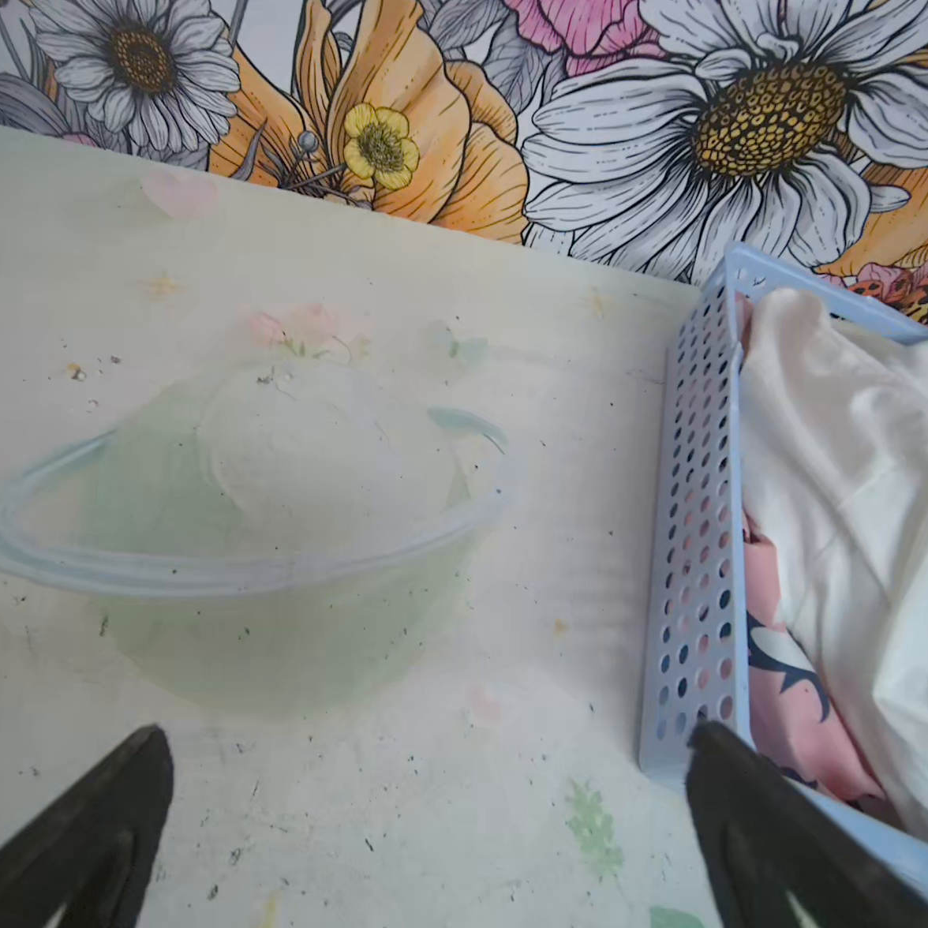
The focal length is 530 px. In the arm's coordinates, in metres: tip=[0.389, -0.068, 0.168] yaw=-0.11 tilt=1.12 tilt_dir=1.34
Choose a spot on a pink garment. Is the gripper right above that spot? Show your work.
Pink garment: pixel (802, 738)
Where the gripper would land: (342, 830)
Gap right in the image ~ 0.207 m
Gap up in the image ~ 0.032 m
Image right, in the arm's axes = (cos(yaw), sin(yaw)) = (cos(-0.11), sin(-0.11)) = (0.994, -0.110)
Image up, in the arm's axes = (-sin(yaw), cos(yaw)) = (0.110, 0.994)
Move = gap right * image right + gap up * image up = 0.207 * (0.994, -0.110) + 0.032 * (0.110, 0.994) = (0.209, 0.009) m
Target = tip + move = (0.389, -0.068) + (0.209, 0.009) = (0.598, -0.059) m
Distance to move = sqrt(0.209**2 + 0.009**2) = 0.209 m
Lined up (within 0.02 m)? 0.209 >= 0.02, so no
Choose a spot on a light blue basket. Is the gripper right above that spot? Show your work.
Light blue basket: pixel (697, 609)
Where the gripper would land: (342, 830)
Gap right in the image ~ 0.156 m
Gap up in the image ~ 0.080 m
Image right, in the arm's axes = (cos(yaw), sin(yaw)) = (cos(-0.11), sin(-0.11)) = (0.994, -0.110)
Image up, in the arm's axes = (-sin(yaw), cos(yaw)) = (0.110, 0.994)
Move = gap right * image right + gap up * image up = 0.156 * (0.994, -0.110) + 0.080 * (0.110, 0.994) = (0.164, 0.062) m
Target = tip + move = (0.389, -0.068) + (0.164, 0.062) = (0.553, -0.006) m
Distance to move = sqrt(0.164**2 + 0.062**2) = 0.175 m
Lined up (within 0.02 m)? 0.175 >= 0.02, so no
